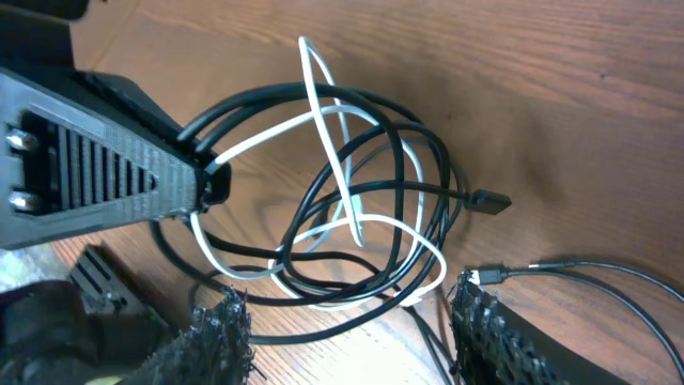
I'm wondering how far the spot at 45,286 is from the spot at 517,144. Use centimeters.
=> 45.0 centimeters
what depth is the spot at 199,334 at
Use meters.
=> 0.070 meters
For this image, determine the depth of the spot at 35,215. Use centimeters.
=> 11.9 centimeters
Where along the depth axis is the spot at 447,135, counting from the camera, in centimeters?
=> 35.0 centimeters
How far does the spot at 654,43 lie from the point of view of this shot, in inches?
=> 11.8 inches
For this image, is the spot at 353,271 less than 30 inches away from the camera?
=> yes
